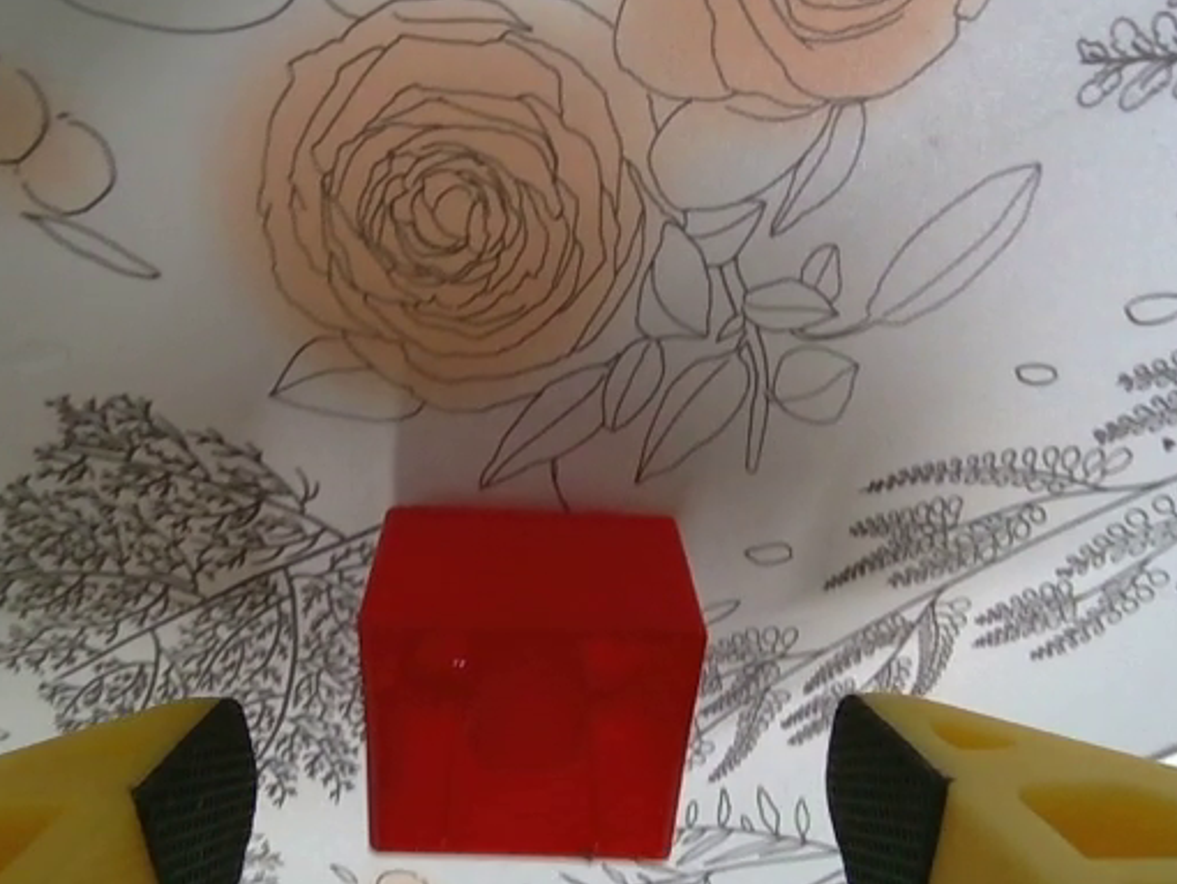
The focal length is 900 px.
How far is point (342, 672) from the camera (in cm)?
11.3
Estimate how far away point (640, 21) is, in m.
0.080
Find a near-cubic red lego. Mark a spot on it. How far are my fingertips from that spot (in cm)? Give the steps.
Where the fingertips would meet: pixel (539, 739), depth ≈ 9.4 cm
Near-cubic red lego: pixel (527, 682), depth ≈ 8.4 cm
Ahead = object depth - fingertip depth = 8.4 - 9.4 = -1.0 cm
Right of the fingertips ≈ -0.1 cm
Down from the fingertips ≈ -0.9 cm
Distance = √(ahead² + right² + down²) = √((-1.0)² + (-0.1)² + (-0.9)²) = 1.3 cm
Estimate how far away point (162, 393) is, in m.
0.096
